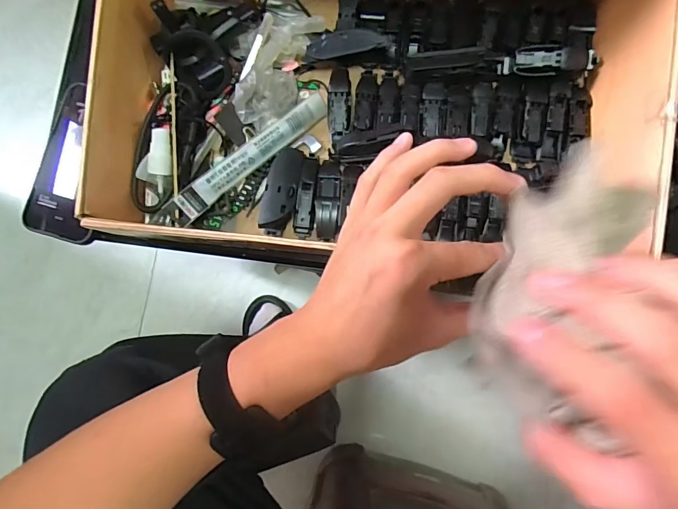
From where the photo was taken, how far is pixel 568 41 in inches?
14.83

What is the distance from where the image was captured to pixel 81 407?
13.35 inches

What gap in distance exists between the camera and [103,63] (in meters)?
0.327

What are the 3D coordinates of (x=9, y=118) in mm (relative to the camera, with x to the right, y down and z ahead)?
(-824, -341, 1031)

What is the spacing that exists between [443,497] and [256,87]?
25.98 inches

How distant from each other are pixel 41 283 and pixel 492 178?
1.002 metres

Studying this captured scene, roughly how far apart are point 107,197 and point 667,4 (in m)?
0.445

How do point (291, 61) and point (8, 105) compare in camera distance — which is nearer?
point (291, 61)

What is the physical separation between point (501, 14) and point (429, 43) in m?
0.068

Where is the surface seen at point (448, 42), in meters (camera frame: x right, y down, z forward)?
(0.101, -0.196, 0.380)

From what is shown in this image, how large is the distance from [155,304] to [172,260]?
97mm

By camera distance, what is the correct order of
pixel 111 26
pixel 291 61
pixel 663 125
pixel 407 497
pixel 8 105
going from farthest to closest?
pixel 8 105 > pixel 407 497 > pixel 291 61 > pixel 111 26 > pixel 663 125

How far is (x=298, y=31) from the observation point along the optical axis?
1.277ft

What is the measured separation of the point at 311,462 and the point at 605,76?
761mm

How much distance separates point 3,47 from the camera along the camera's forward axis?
1.024 metres

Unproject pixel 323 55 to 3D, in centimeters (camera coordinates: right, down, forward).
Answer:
(-1.5, -18.8, 38.7)

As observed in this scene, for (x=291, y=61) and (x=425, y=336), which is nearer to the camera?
(x=425, y=336)

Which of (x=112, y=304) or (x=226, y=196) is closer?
(x=226, y=196)

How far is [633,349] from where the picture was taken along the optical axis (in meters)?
0.146

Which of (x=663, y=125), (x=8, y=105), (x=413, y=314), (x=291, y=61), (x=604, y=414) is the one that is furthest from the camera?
(x=8, y=105)

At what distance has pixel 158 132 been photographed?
35.8 centimetres

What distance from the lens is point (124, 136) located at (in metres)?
0.356

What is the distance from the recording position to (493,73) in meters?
0.369
